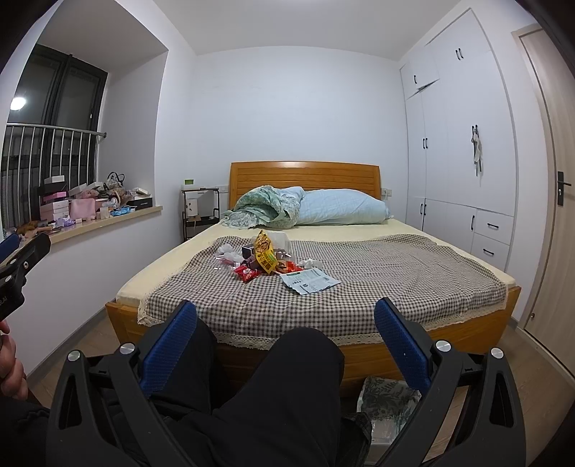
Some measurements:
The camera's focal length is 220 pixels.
larger camera distance the bundled quilt at pixel column 266, row 208 or the leaf-patterned bag at pixel column 389, row 397 ... the bundled quilt
camera depth of the yellow snack bag at pixel column 265, row 253 ... 0.82 m
3D distance between the bundled quilt at pixel column 266, row 208 and the surface at column 387, row 198 ... 1.71 m
the surface at column 387, row 198 depth estimate ... 2.58 m
depth of the surface at column 219, row 82 ... 2.21 m
range delta the surface at column 260, row 212 minus the flat white printed packet at pixel column 309, row 280 ... 0.95 m
farther item, the surface at column 205, row 234 vs the surface at column 256, row 360 ... the surface at column 205, row 234
